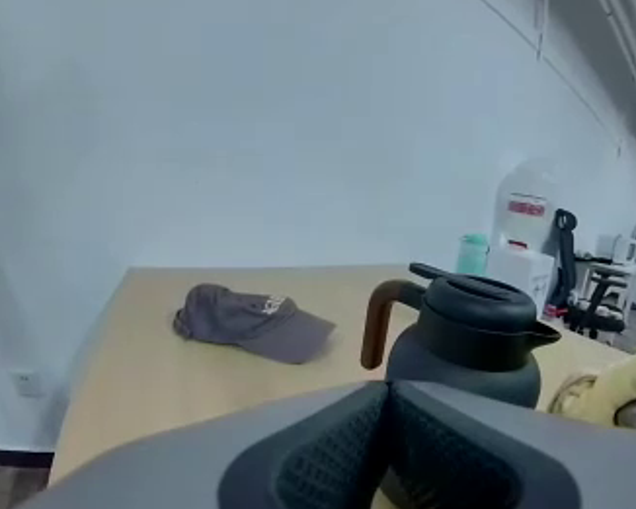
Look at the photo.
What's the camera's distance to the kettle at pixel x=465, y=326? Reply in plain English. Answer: The z-distance from the camera to the kettle at pixel x=465, y=326 is 194 mm.
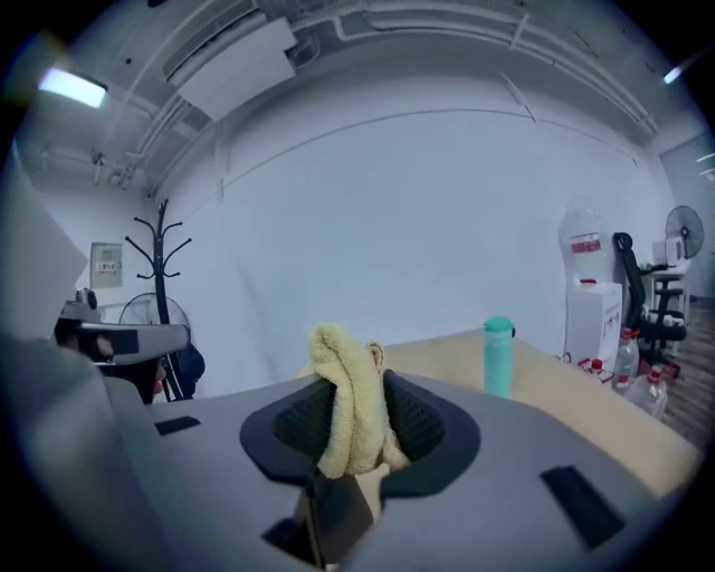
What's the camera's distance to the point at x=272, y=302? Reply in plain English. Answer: The z-distance from the camera to the point at x=272, y=302 is 1038 mm.
